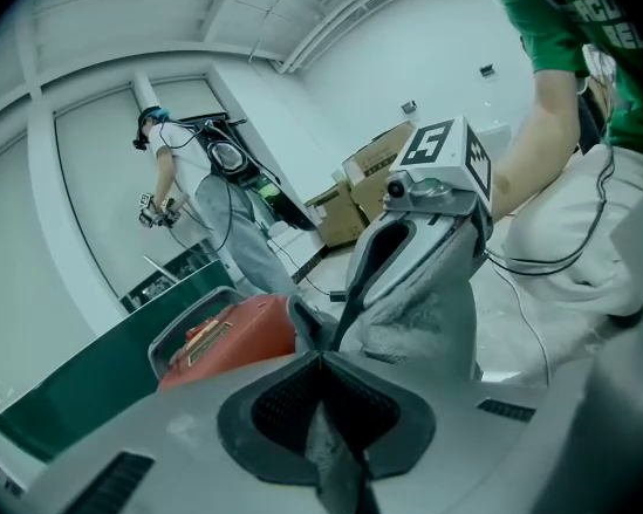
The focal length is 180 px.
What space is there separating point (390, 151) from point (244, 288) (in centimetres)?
135.0

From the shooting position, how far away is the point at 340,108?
85.27 inches

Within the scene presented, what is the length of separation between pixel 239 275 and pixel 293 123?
1855mm

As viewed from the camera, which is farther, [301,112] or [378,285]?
[301,112]

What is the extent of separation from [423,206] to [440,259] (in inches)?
2.48

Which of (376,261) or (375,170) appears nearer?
(376,261)

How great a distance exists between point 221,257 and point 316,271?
801 millimetres

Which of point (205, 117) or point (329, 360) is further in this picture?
point (205, 117)

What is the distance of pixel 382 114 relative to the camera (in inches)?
77.36

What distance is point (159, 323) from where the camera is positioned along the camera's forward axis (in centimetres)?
38.7

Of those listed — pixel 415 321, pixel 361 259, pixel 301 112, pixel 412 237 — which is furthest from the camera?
pixel 301 112

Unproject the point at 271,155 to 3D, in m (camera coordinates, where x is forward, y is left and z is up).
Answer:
(1.566, 0.484, 1.000)

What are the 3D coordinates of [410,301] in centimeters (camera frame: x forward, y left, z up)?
(10.9, -6.0, -2.9)

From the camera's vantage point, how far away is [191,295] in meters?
0.508

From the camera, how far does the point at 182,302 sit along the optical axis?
467mm

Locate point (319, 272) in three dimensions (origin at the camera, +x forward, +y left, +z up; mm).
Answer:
(1475, 19, -128)

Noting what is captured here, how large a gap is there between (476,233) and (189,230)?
60.31 inches

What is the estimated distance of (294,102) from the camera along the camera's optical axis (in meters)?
1.932

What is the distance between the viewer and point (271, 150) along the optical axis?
5.093 ft

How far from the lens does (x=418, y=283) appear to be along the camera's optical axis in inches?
4.37

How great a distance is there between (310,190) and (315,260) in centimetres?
74.1

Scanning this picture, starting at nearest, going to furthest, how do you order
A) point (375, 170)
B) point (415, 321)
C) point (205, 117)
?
1. point (415, 321)
2. point (375, 170)
3. point (205, 117)

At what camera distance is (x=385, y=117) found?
1969 mm
